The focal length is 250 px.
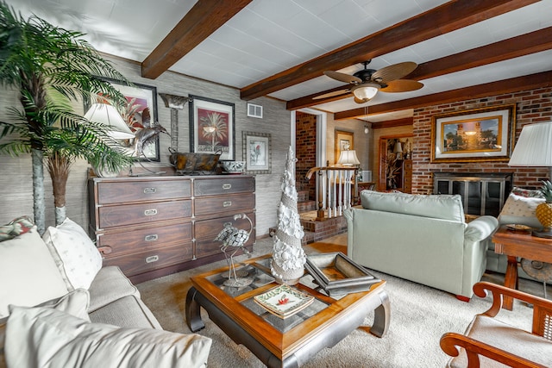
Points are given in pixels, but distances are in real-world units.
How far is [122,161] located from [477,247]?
313 centimetres

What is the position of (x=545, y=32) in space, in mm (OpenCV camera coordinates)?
(2554, -1438, 2344)

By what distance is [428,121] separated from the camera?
504cm

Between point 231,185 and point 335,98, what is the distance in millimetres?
2215

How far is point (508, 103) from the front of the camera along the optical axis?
4148mm

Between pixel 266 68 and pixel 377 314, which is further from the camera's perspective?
pixel 266 68

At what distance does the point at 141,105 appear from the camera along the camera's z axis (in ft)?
9.68

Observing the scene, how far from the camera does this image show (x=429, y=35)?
81.8 inches

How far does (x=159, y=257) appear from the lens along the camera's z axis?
8.65 ft

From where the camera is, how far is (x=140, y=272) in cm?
253

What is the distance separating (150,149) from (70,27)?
1.30 meters

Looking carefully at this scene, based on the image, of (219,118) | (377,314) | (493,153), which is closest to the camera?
(377,314)

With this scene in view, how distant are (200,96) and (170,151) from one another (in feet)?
2.93

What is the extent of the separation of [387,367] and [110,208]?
99.4 inches

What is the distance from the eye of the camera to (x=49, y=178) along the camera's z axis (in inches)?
96.7

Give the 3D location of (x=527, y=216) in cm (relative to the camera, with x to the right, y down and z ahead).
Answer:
(229, 30, 226)

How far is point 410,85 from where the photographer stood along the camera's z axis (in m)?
2.88

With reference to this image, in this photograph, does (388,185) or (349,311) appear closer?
(349,311)

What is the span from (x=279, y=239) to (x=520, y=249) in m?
1.84

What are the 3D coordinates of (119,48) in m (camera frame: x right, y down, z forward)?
(-1.64, -1.42, 2.60)

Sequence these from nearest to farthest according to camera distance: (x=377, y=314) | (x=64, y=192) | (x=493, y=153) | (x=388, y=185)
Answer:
(x=377, y=314) < (x=64, y=192) < (x=493, y=153) < (x=388, y=185)

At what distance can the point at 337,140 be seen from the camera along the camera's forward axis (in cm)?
596

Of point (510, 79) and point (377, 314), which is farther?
point (510, 79)
